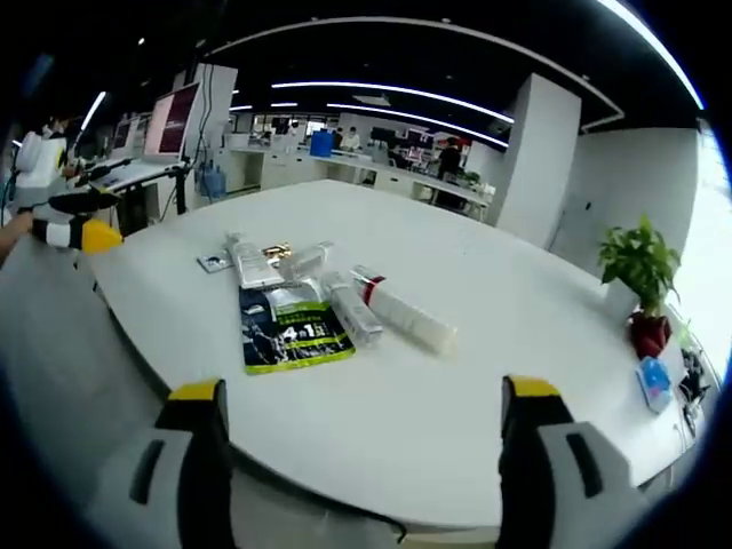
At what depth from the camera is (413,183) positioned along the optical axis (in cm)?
225.5

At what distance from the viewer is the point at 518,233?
2.31 meters

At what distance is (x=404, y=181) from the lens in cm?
226.5

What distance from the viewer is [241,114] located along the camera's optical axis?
4.35 metres

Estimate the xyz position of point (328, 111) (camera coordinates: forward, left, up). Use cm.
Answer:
(504.4, 88.0, 408.4)

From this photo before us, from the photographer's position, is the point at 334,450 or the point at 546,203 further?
the point at 546,203

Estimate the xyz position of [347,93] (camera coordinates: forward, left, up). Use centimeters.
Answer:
(467.6, 40.4, 440.3)

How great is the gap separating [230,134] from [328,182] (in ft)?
9.63

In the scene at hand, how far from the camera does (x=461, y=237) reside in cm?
73.8

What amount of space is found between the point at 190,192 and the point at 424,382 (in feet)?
7.53

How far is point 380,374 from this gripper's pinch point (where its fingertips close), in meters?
0.11

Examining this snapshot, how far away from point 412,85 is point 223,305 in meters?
5.15

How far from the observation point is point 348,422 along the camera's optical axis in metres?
0.18

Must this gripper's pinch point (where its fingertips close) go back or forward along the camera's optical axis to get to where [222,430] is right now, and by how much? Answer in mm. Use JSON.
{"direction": "back", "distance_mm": 63}

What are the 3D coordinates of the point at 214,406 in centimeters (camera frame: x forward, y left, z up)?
(7.0, 5.8, -5.2)

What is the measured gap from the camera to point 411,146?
4.37 meters

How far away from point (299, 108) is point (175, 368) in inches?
260.91

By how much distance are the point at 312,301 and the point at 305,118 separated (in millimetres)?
6200

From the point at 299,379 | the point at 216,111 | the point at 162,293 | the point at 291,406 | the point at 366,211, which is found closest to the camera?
the point at 291,406

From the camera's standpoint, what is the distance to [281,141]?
100.99 inches

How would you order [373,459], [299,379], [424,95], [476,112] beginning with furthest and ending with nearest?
[476,112] > [424,95] > [299,379] > [373,459]

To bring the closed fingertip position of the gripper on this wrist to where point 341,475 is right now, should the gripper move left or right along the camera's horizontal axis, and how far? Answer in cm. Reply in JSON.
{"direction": "left", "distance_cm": 2.8}

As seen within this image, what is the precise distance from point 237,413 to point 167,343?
0.389 feet

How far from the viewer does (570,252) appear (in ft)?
7.08

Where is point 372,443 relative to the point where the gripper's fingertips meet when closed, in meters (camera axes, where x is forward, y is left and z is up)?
(0.034, 0.004, -0.085)

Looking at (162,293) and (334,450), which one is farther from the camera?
(162,293)

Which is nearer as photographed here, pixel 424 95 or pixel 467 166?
pixel 424 95
